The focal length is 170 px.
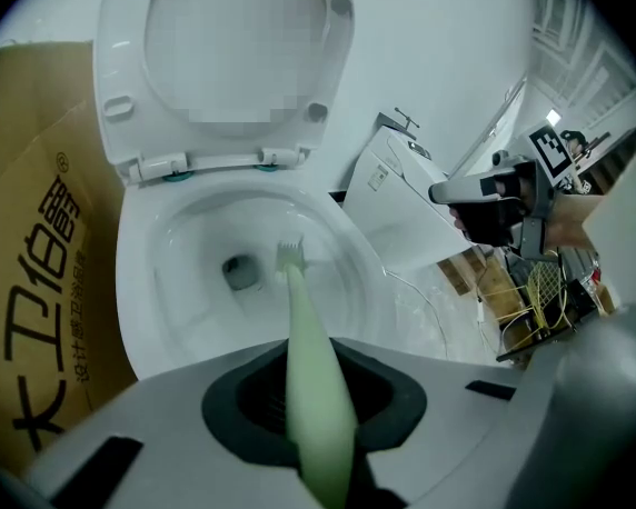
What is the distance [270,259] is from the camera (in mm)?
383

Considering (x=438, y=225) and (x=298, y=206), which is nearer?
(x=298, y=206)

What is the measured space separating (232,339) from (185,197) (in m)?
0.240

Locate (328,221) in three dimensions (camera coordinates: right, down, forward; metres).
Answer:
(0.020, -0.060, 0.305)

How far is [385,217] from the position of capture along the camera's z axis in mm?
698

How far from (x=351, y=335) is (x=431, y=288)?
94.8cm

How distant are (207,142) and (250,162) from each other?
0.084 m

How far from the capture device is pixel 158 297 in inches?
5.46

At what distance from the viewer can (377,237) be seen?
2.555 ft

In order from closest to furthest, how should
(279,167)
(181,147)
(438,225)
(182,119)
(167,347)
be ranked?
(167,347), (182,119), (181,147), (279,167), (438,225)

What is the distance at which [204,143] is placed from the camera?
0.197 metres

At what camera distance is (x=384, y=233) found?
0.743 m

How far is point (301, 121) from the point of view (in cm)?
25.2

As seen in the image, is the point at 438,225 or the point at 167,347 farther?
the point at 438,225

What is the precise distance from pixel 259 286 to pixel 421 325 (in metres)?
0.799

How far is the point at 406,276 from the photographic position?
0.883 meters

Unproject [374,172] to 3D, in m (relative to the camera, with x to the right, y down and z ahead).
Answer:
(0.242, -0.348, 0.666)

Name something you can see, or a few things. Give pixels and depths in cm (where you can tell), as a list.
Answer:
- brush handle (312, 386)
- drain (241, 271): 42.4 cm
